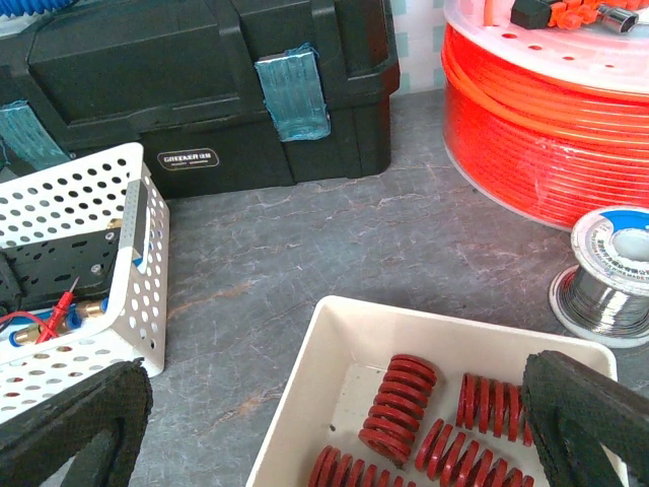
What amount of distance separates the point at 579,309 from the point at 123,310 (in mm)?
295

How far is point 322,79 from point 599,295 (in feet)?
0.779

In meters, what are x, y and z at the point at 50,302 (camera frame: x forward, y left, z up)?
(0.340, 0.237, -0.053)

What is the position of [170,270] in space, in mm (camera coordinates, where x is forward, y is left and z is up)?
(361, 139, -26)

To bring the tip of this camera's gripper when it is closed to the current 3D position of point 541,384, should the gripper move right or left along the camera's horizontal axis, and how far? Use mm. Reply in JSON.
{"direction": "right", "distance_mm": 49}

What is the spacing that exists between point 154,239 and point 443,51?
0.306 metres

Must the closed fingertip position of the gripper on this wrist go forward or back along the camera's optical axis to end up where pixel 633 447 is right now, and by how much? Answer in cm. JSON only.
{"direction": "back", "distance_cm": 3.3}

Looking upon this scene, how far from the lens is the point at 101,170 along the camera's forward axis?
1.212 feet

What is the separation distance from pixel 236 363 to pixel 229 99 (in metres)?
0.207

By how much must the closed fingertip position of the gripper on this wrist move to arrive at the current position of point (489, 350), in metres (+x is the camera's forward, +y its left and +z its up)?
(0.111, -0.088, -0.024)

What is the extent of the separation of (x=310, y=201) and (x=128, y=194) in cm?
16.2

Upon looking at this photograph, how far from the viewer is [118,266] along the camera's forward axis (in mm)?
258

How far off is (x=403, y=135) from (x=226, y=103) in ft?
0.641

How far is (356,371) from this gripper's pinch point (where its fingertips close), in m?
0.174

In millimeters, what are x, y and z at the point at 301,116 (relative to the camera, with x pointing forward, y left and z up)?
(322, 16, 103)

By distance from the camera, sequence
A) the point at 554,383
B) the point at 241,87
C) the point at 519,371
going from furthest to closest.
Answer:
the point at 241,87, the point at 519,371, the point at 554,383

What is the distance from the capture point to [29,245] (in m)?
0.381

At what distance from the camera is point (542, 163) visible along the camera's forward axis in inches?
10.93

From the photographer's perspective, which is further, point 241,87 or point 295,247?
point 295,247

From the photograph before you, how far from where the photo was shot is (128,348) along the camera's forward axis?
0.833 feet

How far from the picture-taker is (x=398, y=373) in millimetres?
228

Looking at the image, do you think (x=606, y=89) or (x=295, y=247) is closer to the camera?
(x=606, y=89)

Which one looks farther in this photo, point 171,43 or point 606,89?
point 171,43

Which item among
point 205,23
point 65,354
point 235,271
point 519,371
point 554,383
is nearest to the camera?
point 554,383

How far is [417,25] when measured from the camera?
0.462m

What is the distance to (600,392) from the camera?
70mm

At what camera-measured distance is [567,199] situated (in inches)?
11.14
